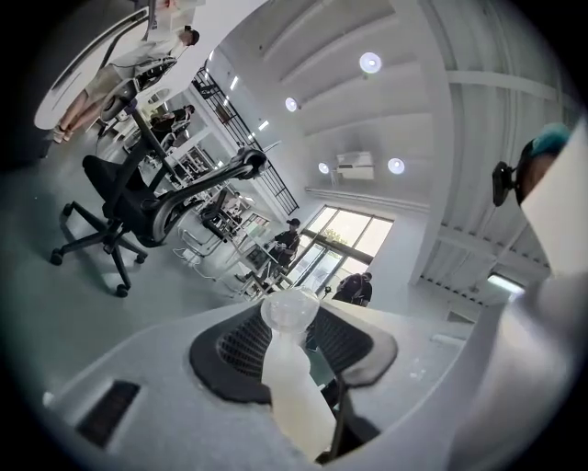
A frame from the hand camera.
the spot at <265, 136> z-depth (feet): 17.7
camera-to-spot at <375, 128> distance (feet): 12.2
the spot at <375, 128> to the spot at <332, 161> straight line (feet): 8.4
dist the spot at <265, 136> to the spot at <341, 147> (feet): 11.0
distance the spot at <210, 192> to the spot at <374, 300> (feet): 22.1
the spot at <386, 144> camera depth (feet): 12.7
